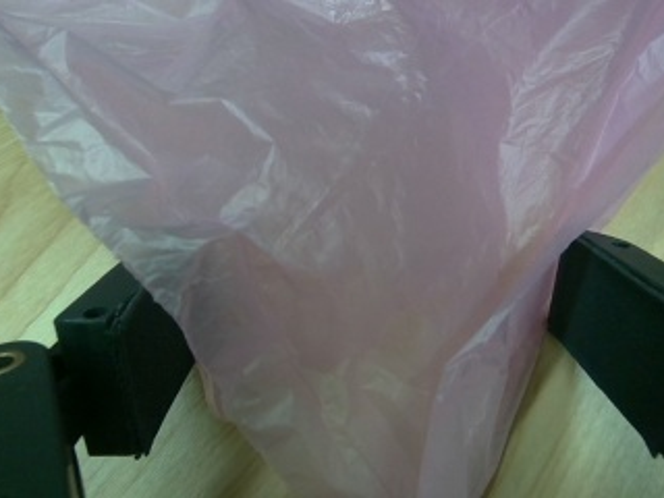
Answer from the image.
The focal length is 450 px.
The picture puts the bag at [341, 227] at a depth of 9.7 cm.
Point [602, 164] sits 10.5 cm from the camera.
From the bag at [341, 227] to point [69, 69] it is 9.2 cm.
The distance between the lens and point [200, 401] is 8.6 cm.
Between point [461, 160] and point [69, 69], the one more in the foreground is point [461, 160].
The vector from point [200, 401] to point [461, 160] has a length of 7.7 cm.
